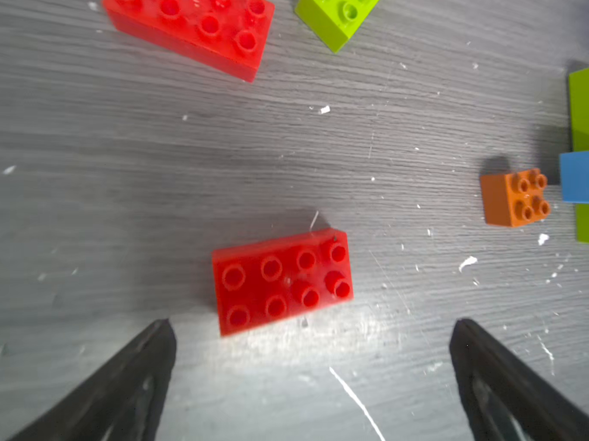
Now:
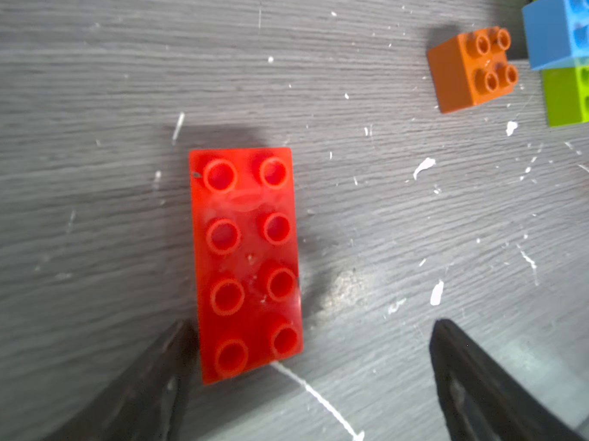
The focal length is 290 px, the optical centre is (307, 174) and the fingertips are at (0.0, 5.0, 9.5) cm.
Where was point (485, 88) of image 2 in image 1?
[522, 216]
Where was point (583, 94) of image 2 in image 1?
out of view
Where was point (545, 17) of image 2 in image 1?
[576, 167]
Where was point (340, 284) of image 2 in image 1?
[397, 341]
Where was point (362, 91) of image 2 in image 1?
[429, 203]
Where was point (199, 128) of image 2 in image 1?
[325, 222]
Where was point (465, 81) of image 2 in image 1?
[507, 208]
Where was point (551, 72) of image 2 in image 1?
[580, 204]
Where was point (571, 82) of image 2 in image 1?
out of view
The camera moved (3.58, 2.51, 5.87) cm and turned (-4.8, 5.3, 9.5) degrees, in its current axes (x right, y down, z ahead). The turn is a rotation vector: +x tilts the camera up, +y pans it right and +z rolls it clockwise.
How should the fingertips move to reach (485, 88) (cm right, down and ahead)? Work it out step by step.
Match in image 1: (522, 216)
Lens distortion: small, but non-square pixels can throw off triangulation
Estimated depth ≈ 13.2 cm
Right of the camera ≈ 8.1 cm
Down from the camera ≈ -3.7 cm
From the fingertips = (right, down, depth) − fingertips = (8.1, -3.7, 13.2) − (0.0, 5.0, 9.5) = (8.1, -8.7, 3.7) cm
If I closed now, would that point be between the fingertips? no
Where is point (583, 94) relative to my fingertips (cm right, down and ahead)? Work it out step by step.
Match in image 1: out of view, so can't triangulate
Estimated depth ≈ 17.5 cm
Right of the camera ≈ 16.7 cm
Down from the camera ≈ -4.5 cm
From the fingertips = (right, down, depth) − fingertips = (16.7, -4.5, 17.5) − (0.0, 5.0, 9.5) = (16.7, -9.5, 8.0) cm
If I closed now, would that point be between the fingertips? no
